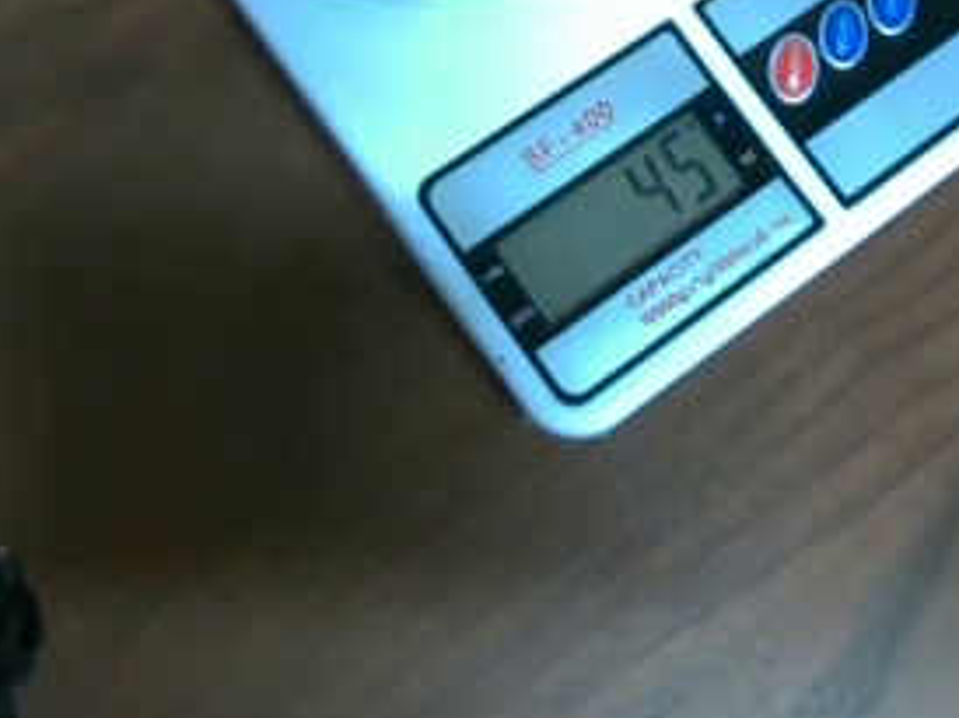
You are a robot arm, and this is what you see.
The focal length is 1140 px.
Does the display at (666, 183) fall inside the right half of the frame?
yes
Would someone who claims the scale at (649, 68) lies left of the image centre be mistaken?
yes
If each half of the frame held a separate inventory, which half's inventory, left or right, would contain the display?
right
If you swept your gaze across the photo from one side edge to the other, which edge, right or left, should you start from to reach the scale at (649, 68) as early as possible?
right
